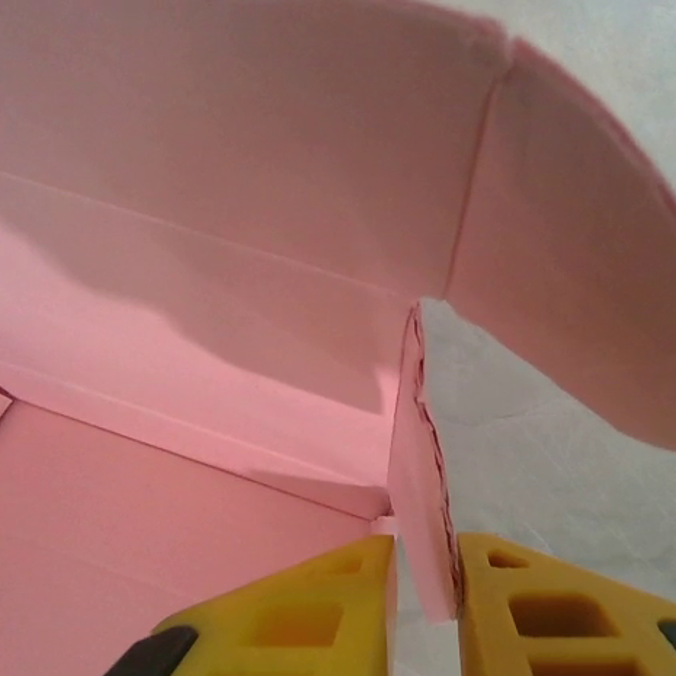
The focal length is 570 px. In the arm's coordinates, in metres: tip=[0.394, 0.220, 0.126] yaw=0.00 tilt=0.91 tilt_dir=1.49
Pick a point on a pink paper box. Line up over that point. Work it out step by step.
Pink paper box: at (217, 196)
Spot straight below the gripper: (393, 595)
Error right in the image ≈ -0.031 m
Error up in the image ≈ 0.044 m
Image right, in the arm's axes = (cos(yaw), sin(yaw)) = (cos(0.00), sin(0.00)) = (1.000, 0.000)
Image up, in the arm's axes = (-sin(yaw), cos(yaw)) = (0.000, 1.000)
Move = error right × image right + error up × image up = -0.031 × (1.000, 0.000) + 0.044 × (0.000, 1.000) = (-0.031, 0.044) m
Target = tip + move = (0.394, 0.220) + (-0.031, 0.044) = (0.363, 0.264) m
Distance to move = √((-0.031)² + 0.044²) = 0.054 m
Lined up before the move (within 0.02 m)? 0.054 ≥ 0.02, so no
